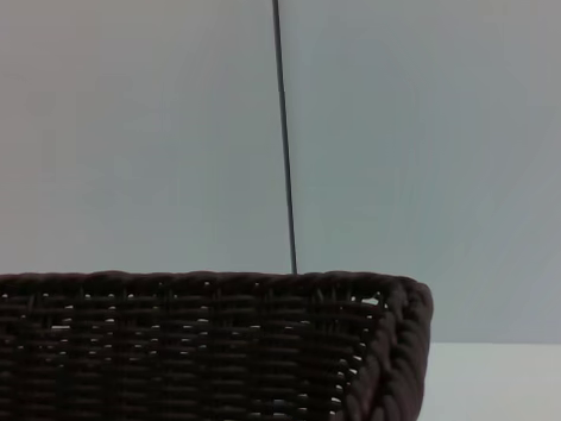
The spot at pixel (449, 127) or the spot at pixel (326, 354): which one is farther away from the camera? spot at pixel (449, 127)
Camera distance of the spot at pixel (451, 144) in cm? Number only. 48.2
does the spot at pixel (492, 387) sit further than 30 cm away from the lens yes
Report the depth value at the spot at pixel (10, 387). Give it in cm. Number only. 34.7
